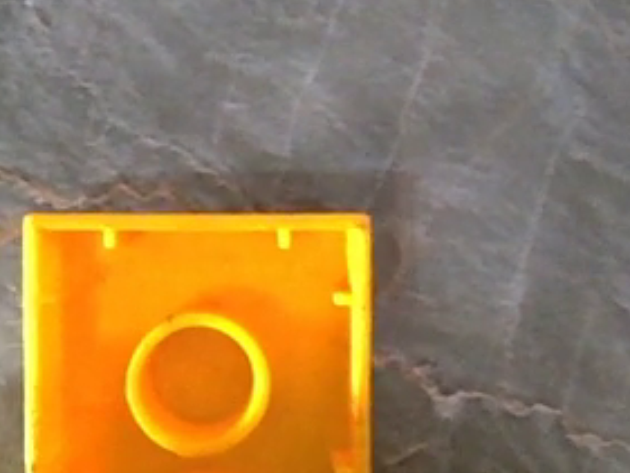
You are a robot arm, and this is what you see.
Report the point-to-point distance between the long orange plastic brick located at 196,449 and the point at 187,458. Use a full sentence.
The Euclidean distance from the long orange plastic brick located at 196,449 to the point at 187,458 measures 4 mm.
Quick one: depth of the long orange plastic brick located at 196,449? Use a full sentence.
Measured from the camera, the long orange plastic brick located at 196,449 is 81 mm away.
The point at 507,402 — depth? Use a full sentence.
From where the picture was taken, the point at 507,402 is about 96 mm away.
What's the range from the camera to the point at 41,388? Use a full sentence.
The range from the camera to the point at 41,388 is 81 mm.
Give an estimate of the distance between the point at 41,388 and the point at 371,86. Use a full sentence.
The direct distance between the point at 41,388 and the point at 371,86 works out to 46 mm.
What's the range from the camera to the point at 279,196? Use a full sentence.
The distance from the camera to the point at 279,196 is 94 mm.
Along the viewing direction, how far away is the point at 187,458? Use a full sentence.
The camera is separated from the point at 187,458 by 85 mm.
